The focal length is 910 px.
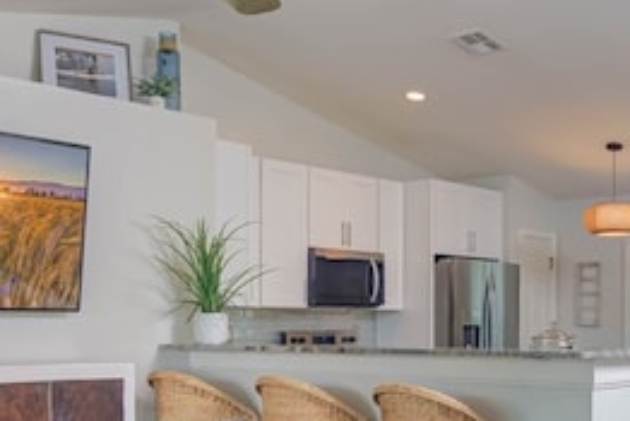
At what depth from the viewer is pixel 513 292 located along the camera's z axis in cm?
763

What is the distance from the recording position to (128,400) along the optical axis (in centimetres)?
491

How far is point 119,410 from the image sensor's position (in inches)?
191

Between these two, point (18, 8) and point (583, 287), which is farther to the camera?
point (583, 287)

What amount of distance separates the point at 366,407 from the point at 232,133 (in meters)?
2.84

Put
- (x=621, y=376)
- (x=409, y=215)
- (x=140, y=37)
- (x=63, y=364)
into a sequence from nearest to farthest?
1. (x=621, y=376)
2. (x=63, y=364)
3. (x=140, y=37)
4. (x=409, y=215)

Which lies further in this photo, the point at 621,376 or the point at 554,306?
the point at 554,306

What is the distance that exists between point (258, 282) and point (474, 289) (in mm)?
1894

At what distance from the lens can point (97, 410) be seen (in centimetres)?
475

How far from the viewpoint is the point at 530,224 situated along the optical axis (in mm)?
8085

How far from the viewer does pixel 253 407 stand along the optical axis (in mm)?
5051

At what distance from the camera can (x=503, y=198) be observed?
7803mm

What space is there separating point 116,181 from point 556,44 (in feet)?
8.85

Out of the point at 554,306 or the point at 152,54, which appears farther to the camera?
the point at 554,306

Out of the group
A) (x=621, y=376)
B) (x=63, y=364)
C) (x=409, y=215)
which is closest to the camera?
(x=621, y=376)

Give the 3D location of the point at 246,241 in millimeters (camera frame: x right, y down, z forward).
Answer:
(-443, 217, 6173)

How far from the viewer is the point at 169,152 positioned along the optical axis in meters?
5.68

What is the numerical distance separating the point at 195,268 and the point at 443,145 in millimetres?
2735

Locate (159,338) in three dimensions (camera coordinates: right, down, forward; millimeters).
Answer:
(-911, 766, 5525)

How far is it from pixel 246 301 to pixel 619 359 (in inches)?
115

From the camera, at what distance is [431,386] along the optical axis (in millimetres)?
4290

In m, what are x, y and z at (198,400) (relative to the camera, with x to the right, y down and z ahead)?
(-0.61, 1.00, 4.84)

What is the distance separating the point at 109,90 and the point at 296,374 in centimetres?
207
